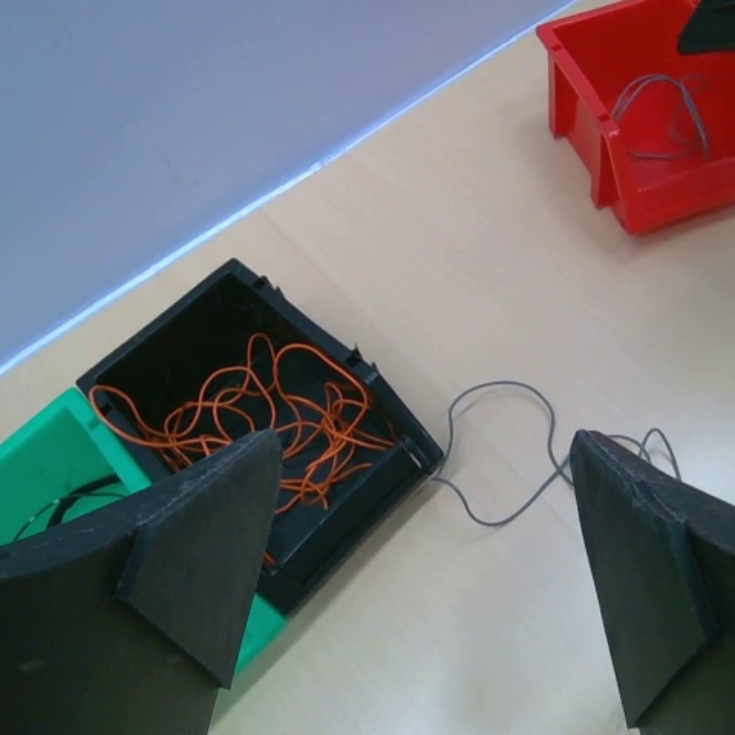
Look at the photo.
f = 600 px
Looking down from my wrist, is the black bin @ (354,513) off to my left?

Yes.

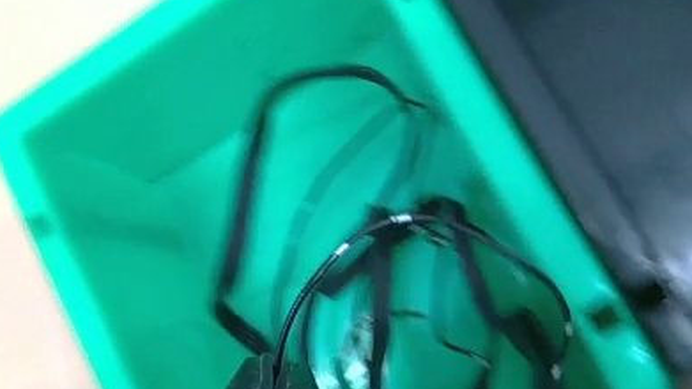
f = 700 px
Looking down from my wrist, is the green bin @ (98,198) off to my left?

Yes.

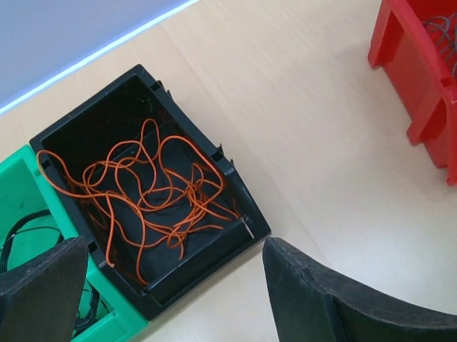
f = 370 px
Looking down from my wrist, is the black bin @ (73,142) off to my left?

Yes.

